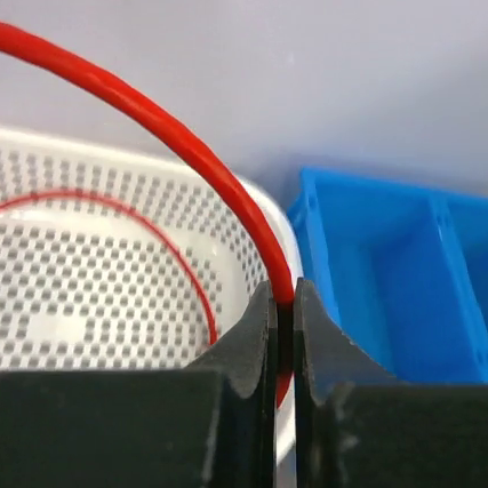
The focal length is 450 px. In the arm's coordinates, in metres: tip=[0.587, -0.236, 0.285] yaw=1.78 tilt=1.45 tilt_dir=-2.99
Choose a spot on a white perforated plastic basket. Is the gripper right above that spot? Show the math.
White perforated plastic basket: at (62, 285)
Where the gripper would land: (154, 419)
Gap right in the image: about -0.091 m
Gap up in the image: about 0.097 m
Image right, in the arm's axes = (cos(yaw), sin(yaw)) = (cos(1.78), sin(1.78)) = (-0.208, 0.978)
Image up, in the arm's axes = (-sin(yaw), cos(yaw)) = (-0.978, -0.208)
Move = gap right * image right + gap up * image up = -0.091 * (-0.208, 0.978) + 0.097 * (-0.978, -0.208) = (-0.076, -0.109) m
New position = tip + move = (0.587, -0.236) + (-0.076, -0.109) = (0.511, -0.345) m
Length of the move = sqrt((-0.076)^2 + (-0.109)^2) = 0.133 m
Lined up (within 0.02 m)? 0.133 >= 0.02, so no
